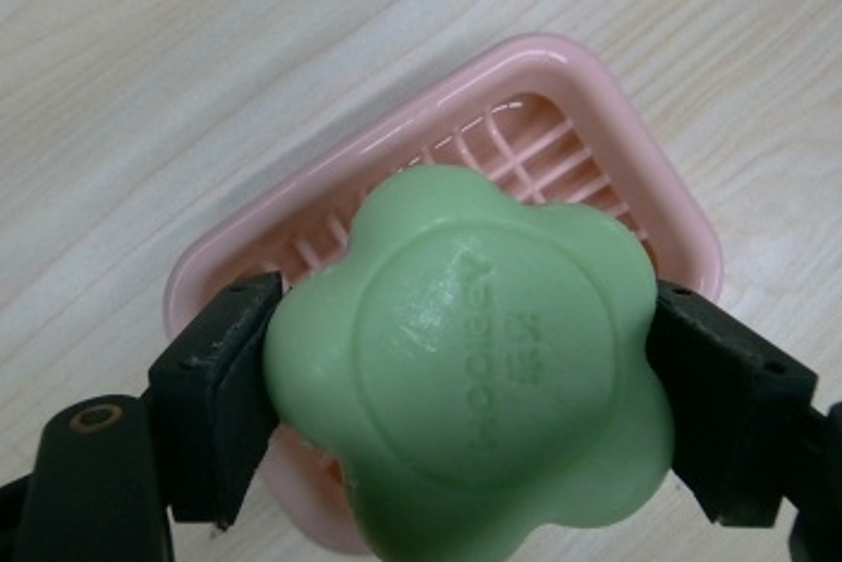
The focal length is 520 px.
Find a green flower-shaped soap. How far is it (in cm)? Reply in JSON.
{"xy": [458, 369], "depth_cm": 7.2}
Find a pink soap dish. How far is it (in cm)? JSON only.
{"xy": [527, 118], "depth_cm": 14.7}
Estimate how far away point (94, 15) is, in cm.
15.2
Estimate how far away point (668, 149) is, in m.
0.163
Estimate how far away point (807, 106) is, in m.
0.165
